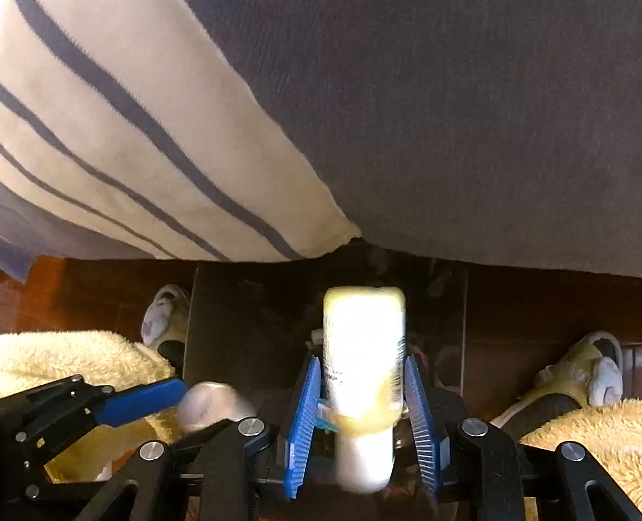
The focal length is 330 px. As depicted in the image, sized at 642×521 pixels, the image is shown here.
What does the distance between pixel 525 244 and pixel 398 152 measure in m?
0.085

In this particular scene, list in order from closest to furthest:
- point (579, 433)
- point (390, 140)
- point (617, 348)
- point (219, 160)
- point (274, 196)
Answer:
point (390, 140) < point (219, 160) < point (274, 196) < point (579, 433) < point (617, 348)

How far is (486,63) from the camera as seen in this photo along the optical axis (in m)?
0.057

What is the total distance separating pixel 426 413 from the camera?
0.081 m

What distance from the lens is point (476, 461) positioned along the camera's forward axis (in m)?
0.061

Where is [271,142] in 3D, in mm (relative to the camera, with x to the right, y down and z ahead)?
(-16, -38, 101)

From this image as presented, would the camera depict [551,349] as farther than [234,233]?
Yes

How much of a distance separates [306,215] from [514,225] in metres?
0.092

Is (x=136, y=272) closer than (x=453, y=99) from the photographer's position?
No

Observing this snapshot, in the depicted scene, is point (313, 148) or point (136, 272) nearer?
point (313, 148)

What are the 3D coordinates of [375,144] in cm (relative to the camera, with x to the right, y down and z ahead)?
(1.6, -3.5, 9.5)

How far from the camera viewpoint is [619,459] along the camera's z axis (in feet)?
0.404

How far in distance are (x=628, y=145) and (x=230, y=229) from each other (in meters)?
0.173

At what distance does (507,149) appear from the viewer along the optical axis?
0.082 meters

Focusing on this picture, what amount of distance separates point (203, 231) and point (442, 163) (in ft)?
0.435

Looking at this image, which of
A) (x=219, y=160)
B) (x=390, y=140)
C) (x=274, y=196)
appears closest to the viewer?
(x=390, y=140)

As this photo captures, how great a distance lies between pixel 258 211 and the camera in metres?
0.150

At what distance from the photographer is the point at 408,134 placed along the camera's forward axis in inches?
3.43

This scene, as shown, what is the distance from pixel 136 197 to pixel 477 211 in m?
0.156

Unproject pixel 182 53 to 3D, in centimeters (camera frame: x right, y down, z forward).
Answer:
(-3.6, -5.2, 6.7)

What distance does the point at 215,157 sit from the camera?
0.363ft

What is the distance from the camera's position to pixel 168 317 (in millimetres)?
431

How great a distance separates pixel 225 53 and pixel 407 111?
0.158 ft
